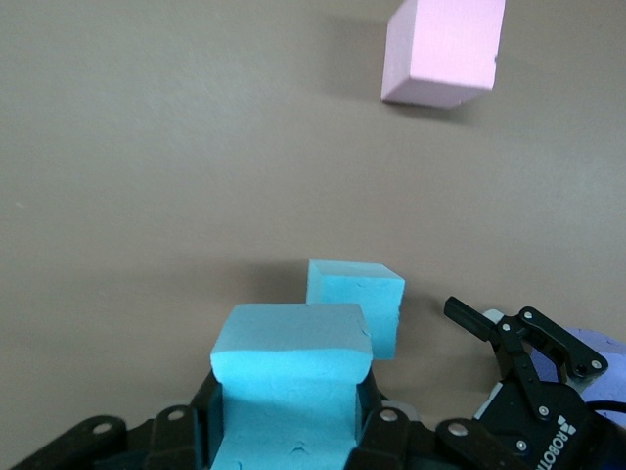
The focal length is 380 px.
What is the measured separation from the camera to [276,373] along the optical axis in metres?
0.13

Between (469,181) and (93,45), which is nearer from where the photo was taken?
(93,45)

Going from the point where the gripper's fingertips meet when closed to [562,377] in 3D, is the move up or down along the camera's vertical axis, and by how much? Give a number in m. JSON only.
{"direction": "down", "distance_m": 0.031}

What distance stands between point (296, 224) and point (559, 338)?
0.674 feet

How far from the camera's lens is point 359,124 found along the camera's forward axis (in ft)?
1.00

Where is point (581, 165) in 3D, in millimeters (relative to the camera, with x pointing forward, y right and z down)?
(333, 235, -65)

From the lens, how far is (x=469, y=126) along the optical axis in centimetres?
31.5

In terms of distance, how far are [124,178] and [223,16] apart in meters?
0.14

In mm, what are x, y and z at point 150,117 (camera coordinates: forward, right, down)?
(283, -125, -92)

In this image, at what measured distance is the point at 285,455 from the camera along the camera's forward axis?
13.3 cm

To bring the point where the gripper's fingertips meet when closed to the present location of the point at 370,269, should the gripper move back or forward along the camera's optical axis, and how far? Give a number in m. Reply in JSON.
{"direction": "forward", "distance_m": 0.120}

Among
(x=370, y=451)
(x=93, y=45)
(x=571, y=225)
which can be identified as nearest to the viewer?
(x=370, y=451)

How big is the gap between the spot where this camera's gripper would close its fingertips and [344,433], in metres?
0.04

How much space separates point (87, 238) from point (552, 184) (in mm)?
390

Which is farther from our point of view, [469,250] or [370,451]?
[469,250]

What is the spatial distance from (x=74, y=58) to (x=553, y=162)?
0.39 m

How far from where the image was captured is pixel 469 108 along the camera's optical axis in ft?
1.03

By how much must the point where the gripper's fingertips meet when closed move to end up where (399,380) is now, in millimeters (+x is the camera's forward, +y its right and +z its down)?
(176, 86, 65)

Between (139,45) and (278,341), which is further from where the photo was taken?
(139,45)

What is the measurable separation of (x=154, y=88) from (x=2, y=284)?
0.618 feet

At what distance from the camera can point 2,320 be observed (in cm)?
29.0

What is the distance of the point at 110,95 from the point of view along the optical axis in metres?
0.28

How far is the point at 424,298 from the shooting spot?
332mm

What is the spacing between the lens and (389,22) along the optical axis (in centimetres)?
28.9

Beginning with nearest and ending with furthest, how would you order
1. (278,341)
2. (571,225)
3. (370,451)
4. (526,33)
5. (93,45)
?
(370,451) < (278,341) < (93,45) < (526,33) < (571,225)

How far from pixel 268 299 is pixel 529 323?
19.7cm

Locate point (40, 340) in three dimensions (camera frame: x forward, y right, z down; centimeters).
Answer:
(29.6, -21.7, 7.9)
